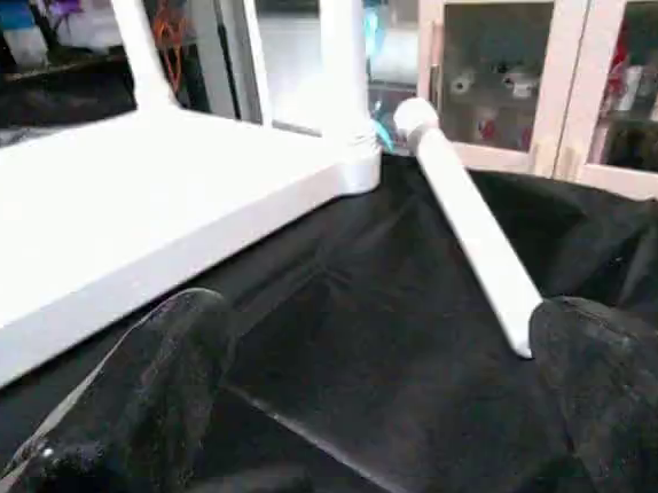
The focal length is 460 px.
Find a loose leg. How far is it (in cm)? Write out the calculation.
Pixel: (471, 234)
Opposite edges: (456, 235), (493, 215)
Size in pixels = sqrt((493 - 456)^2 + (235 - 215)^2) = 42 px
Physical size: about 3.0 cm
Depth = focal length * physical size / size in pixels = 460 * 3.0 / 42 = 32.9 cm
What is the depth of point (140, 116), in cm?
60.2
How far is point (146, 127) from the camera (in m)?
0.575
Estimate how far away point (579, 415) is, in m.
0.081
